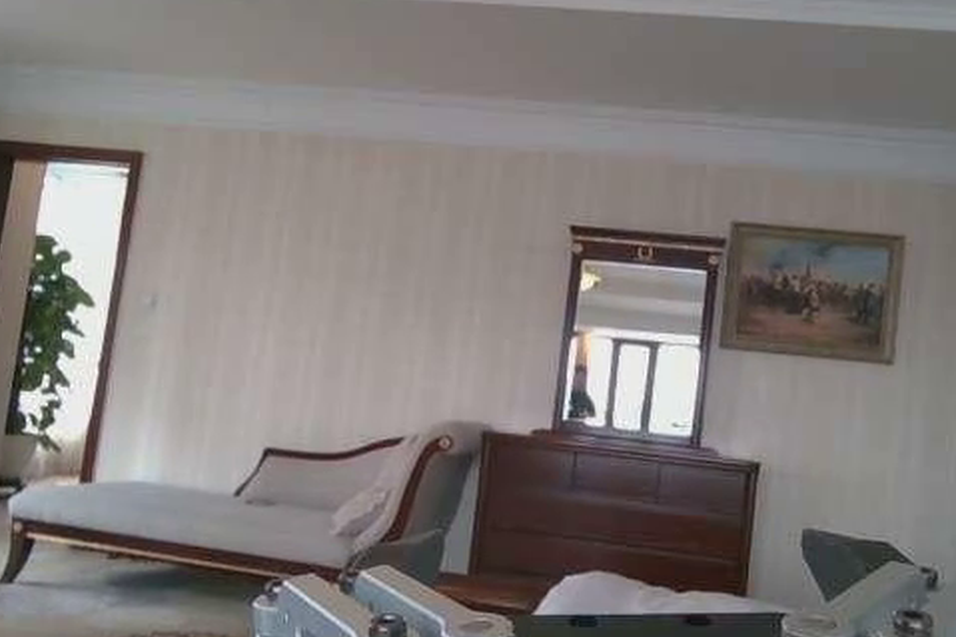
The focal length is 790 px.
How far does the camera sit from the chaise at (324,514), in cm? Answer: ~342.1 cm.
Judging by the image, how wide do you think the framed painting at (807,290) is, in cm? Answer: ~76.8 cm.
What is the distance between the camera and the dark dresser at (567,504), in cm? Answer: ~321.7 cm.
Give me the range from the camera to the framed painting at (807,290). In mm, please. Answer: ~3627 mm.
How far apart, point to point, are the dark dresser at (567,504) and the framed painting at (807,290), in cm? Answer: ~148.4 cm.
